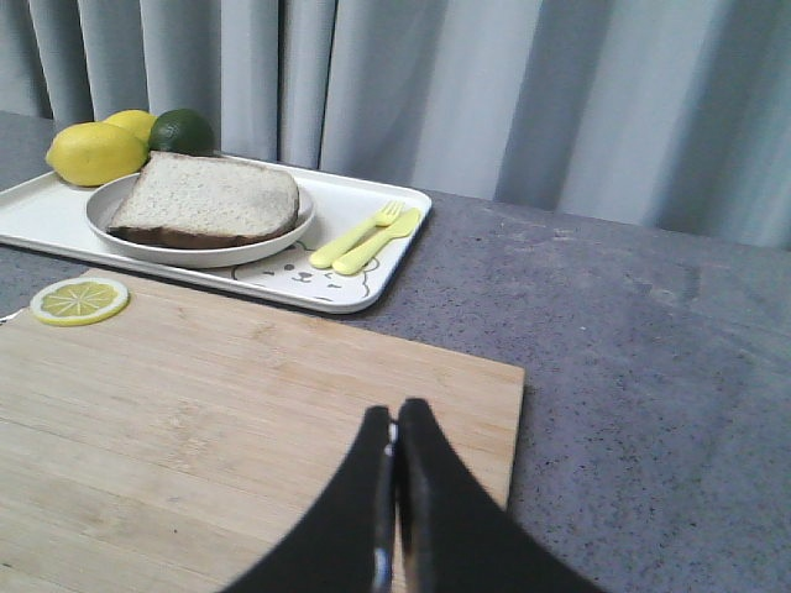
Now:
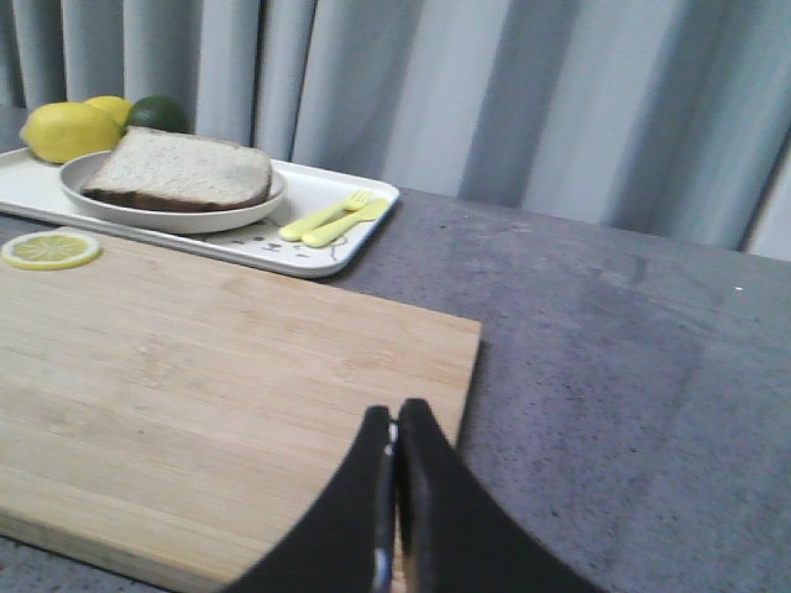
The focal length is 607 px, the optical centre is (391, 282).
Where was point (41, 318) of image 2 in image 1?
[70, 388]
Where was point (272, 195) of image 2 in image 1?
[301, 219]
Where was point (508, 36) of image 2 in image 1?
[546, 30]
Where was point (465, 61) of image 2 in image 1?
[499, 57]
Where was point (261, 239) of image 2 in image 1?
[291, 267]
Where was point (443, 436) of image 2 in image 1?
on the gripper
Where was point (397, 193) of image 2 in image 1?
[429, 201]
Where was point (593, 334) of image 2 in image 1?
[645, 370]
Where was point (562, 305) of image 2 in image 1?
[610, 334]
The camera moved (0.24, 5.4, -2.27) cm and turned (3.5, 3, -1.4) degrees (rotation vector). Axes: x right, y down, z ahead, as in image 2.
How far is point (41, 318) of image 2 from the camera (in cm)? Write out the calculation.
In image 1: (70, 388)
Lens distortion: small
Corrected for the turn = (70, 388) rotated by (-3.5, -3, 1.4) degrees = (21, 422)
Parallax in y = 422 - 318 = 104 px
Pixels from centre = 422 - 282 = 140 px
Depth = (focal length * move down - pixels from centre * move ahead) / parallax = (607 * 5.4 - 140 * (-2.27)) / 104 = (3277.8 - (-317.8)) / 104 = 3595.6 / 104 = 34.6 cm
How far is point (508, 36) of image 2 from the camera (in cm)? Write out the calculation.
In image 1: (546, 30)
Lens distortion: small
Corrected for the turn = (546, 30) rotated by (-3.5, -3, 1.4) degrees = (515, 78)
Parallax in y = 78 - 36 = 42 px
Pixels from centre = 78 - 282 = -204 px
Depth = (focal length * move down - pixels from centre * move ahead) / parallax = (607 * 5.4 - (-204) * (-2.27)) / 42 = (3277.8 - 463.08) / 42 = 2814.72 / 42 = 67.0 cm
